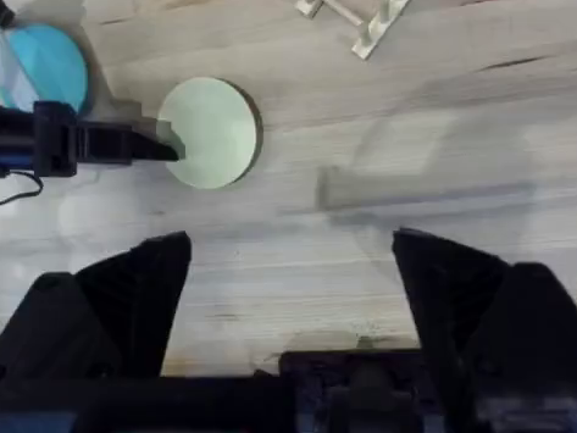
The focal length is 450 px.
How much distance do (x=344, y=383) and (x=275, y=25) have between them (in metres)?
0.375

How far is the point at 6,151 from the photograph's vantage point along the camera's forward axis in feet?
1.273

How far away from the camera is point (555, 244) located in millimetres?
424

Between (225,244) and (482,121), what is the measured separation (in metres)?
0.289

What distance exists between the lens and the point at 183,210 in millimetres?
495

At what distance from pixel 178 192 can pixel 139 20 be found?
185 mm

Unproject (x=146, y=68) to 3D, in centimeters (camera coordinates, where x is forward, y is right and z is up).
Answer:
(47.5, -15.1, 15.8)

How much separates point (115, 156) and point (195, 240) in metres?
0.135

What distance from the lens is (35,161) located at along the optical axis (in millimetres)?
378

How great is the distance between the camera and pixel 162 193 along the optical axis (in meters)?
0.496

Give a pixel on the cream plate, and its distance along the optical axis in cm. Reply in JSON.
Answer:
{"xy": [212, 131], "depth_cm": 46.2}

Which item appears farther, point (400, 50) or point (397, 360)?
point (397, 360)

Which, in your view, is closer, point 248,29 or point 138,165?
point 248,29

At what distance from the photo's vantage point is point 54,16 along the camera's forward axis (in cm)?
48.5

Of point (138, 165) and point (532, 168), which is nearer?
point (532, 168)

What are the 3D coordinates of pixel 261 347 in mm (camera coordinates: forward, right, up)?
(506, -30, -147)

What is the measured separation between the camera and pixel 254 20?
44.4cm

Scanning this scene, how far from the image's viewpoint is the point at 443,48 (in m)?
0.414
